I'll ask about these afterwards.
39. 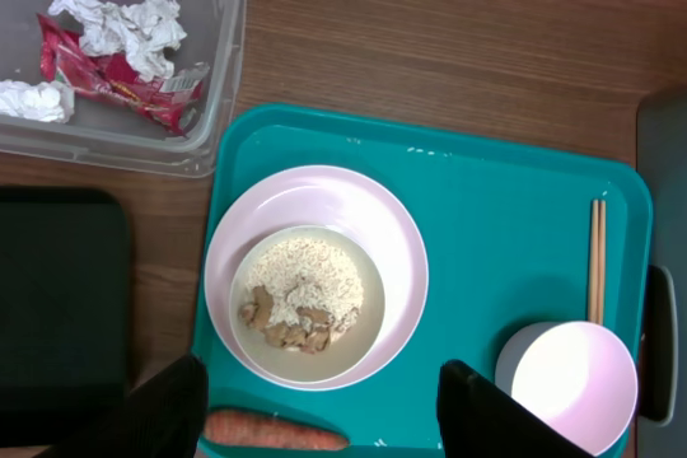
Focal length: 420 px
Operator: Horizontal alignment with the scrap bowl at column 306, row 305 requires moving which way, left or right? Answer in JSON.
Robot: {"answer": "left"}
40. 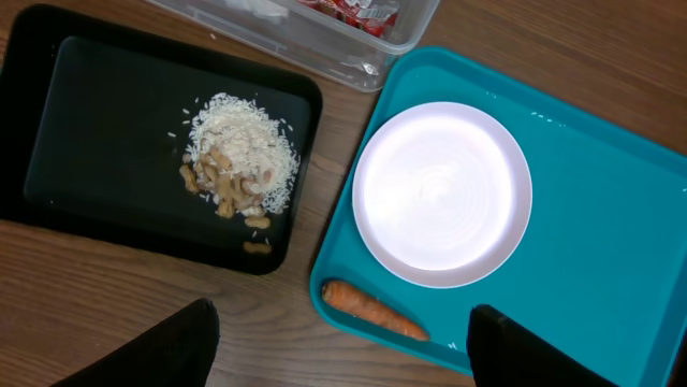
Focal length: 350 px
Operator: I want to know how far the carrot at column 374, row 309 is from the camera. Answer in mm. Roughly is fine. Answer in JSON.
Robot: {"answer_mm": 344}
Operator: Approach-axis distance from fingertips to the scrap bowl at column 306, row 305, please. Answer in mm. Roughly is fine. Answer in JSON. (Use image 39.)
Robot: {"answer_mm": 197}
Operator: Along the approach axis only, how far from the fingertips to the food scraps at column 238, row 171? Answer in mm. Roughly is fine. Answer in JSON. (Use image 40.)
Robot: {"answer_mm": 242}
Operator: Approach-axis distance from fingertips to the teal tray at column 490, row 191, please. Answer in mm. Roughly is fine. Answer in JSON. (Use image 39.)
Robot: {"answer_mm": 294}
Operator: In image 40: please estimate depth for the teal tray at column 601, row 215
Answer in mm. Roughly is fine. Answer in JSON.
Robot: {"answer_mm": 391}
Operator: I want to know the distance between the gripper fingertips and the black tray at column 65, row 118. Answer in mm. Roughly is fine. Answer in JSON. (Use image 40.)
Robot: {"answer_mm": 376}
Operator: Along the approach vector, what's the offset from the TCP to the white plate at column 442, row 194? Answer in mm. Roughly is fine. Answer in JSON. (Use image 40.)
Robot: {"answer_mm": 261}
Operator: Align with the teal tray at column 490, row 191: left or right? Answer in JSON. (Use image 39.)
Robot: {"answer": "right"}
